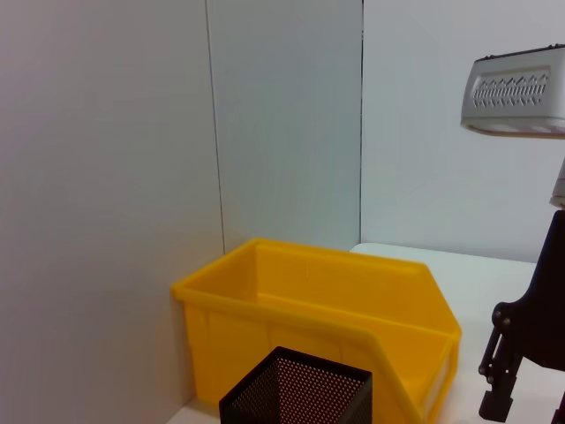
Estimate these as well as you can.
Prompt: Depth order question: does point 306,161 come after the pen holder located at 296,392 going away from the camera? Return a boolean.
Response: True

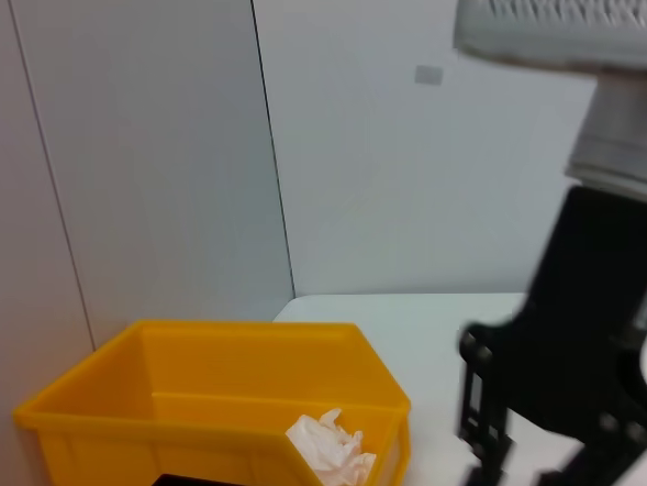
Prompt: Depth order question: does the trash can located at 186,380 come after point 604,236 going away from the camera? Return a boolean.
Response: True

